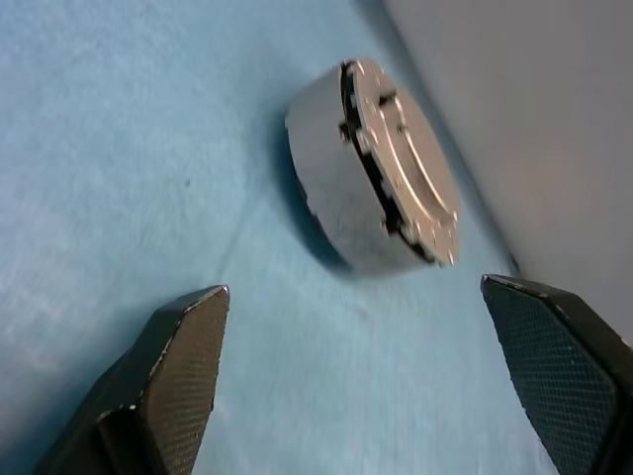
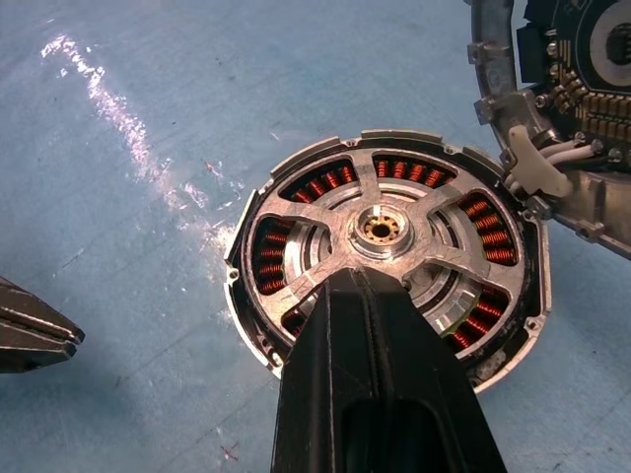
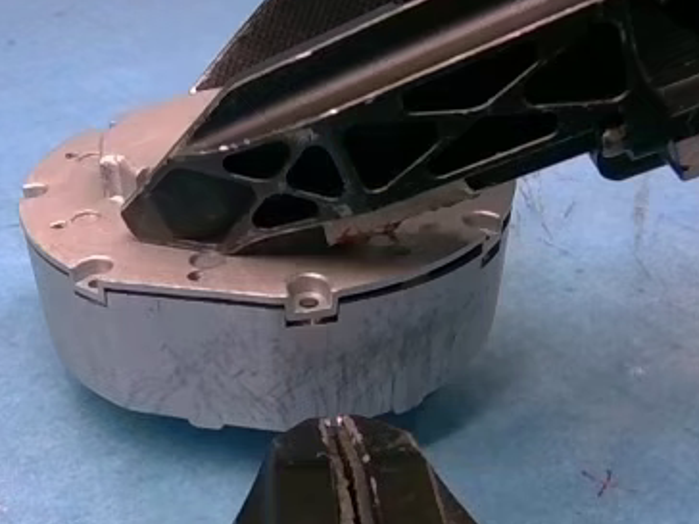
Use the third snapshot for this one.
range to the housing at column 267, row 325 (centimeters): 12
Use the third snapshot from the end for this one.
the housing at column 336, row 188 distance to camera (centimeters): 13
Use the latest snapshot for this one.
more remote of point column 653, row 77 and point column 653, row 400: point column 653, row 400
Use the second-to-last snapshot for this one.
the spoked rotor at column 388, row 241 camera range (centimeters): 11
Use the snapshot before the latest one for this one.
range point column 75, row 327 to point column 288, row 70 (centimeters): 18
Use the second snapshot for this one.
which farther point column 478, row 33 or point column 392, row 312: point column 478, row 33
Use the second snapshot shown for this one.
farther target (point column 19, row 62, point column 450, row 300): point column 19, row 62
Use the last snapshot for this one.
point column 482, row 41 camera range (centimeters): 11
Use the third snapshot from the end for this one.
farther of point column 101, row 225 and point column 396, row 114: point column 396, row 114
